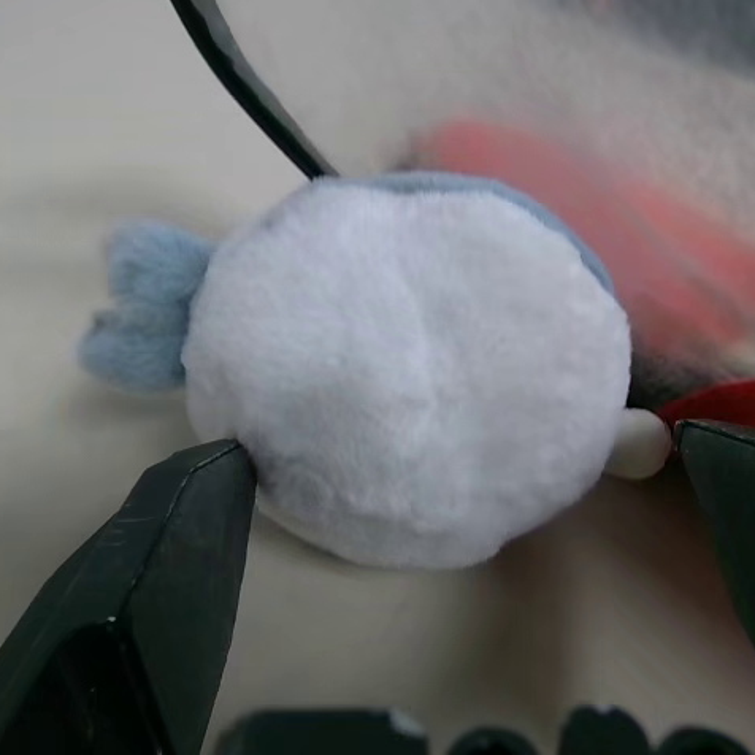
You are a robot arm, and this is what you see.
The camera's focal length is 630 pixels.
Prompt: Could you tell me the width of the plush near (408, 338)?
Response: Approx. 7.2 cm.

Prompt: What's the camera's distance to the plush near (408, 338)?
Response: Approx. 9.2 cm.

